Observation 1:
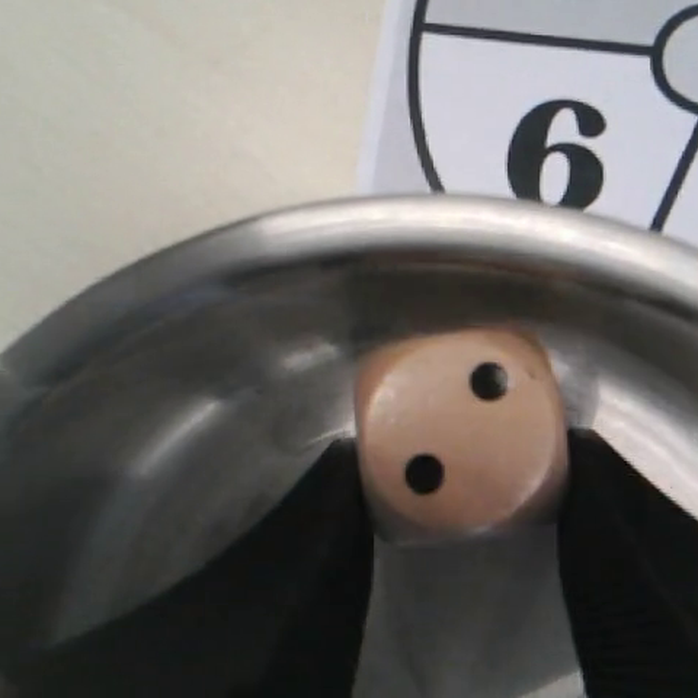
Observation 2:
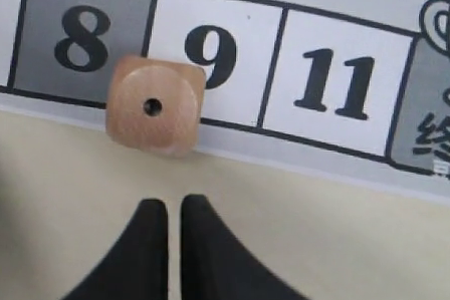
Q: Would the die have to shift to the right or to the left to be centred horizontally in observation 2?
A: Right.
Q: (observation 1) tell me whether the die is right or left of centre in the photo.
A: Right.
